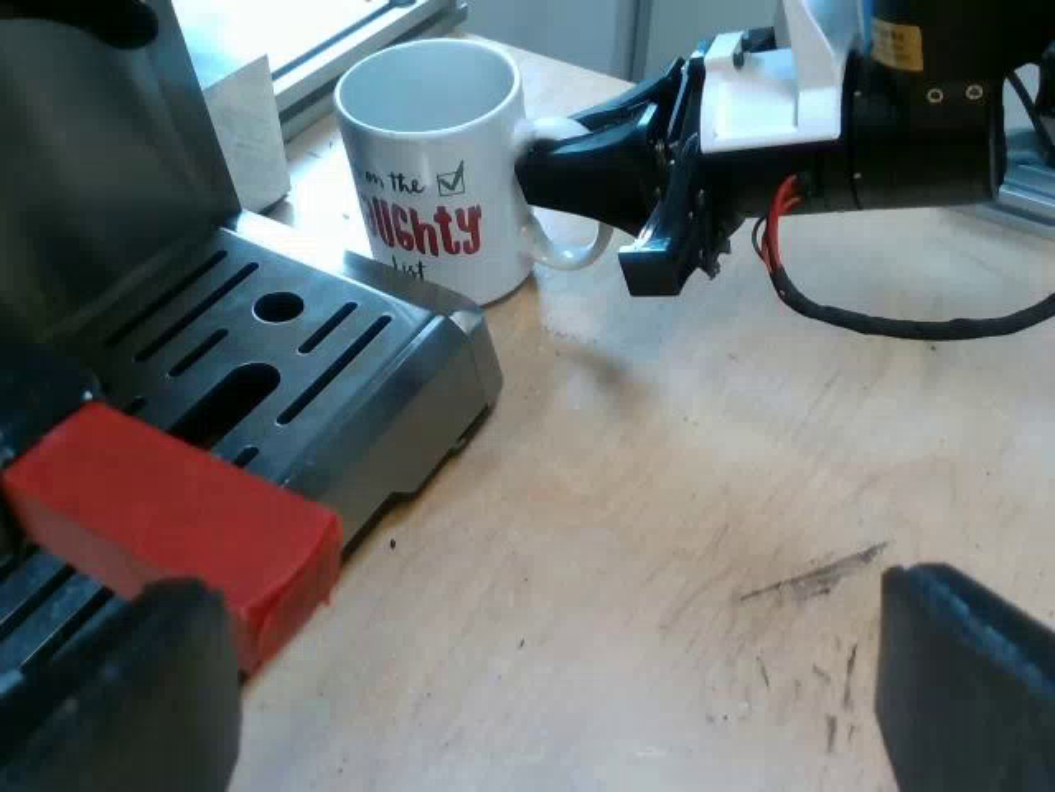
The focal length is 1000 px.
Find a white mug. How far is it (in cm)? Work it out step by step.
Pixel: (393, 103)
Edges: (440, 40), (505, 294)
Size in pixels = √((505 − 440)² + (294 − 40)²) = 262 px
Physical size ≈ 11.8 cm
Distance = focal length × physical size / size in pixels = 1000 × 11.8 / 262 = 45.0 cm
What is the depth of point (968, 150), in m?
0.33
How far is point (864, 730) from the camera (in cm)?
33.6
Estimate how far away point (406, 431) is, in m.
0.36
